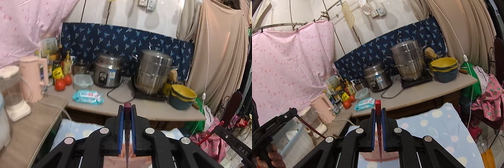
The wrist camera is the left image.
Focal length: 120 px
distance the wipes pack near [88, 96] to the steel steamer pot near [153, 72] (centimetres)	48
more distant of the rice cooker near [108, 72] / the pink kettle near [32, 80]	rice cooker
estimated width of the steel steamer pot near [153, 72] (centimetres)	27
